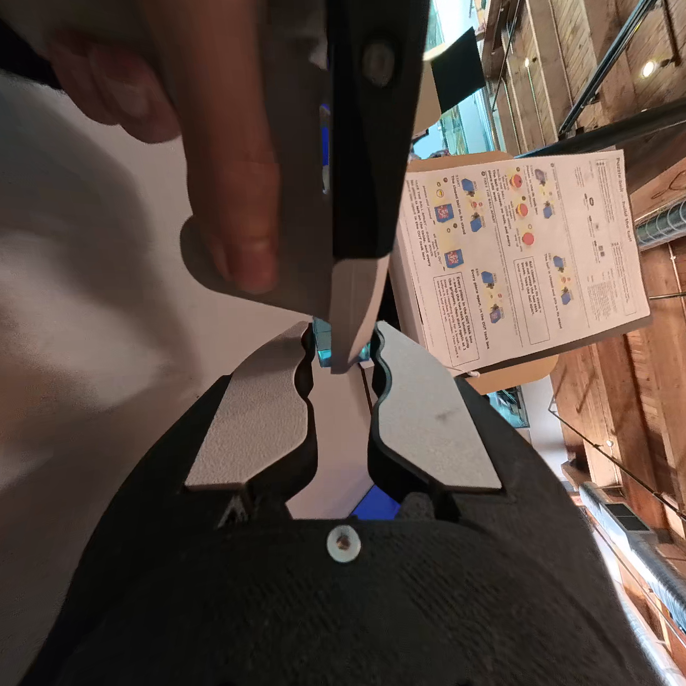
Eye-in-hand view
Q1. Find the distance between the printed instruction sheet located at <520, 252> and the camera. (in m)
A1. 0.421 m

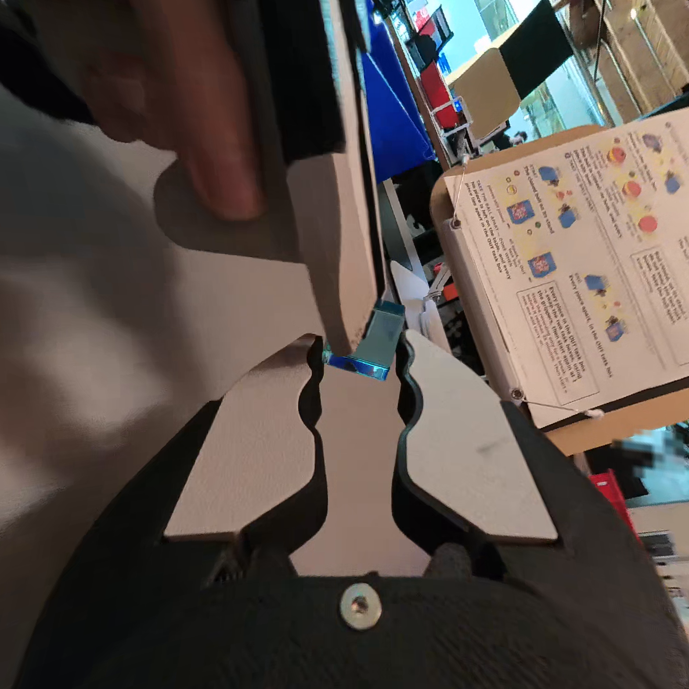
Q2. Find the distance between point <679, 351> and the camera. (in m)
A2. 0.354 m

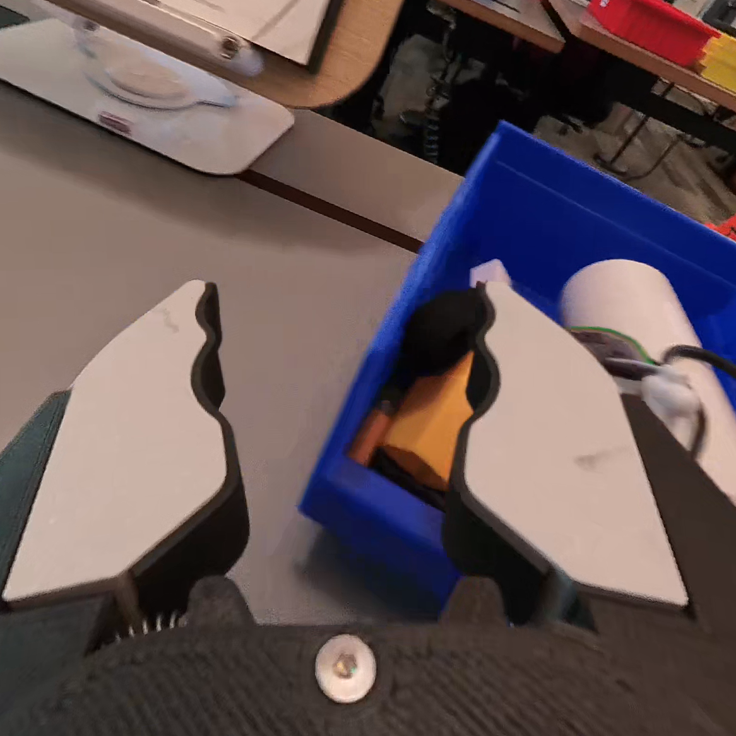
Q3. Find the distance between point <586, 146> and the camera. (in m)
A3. 3.328 m

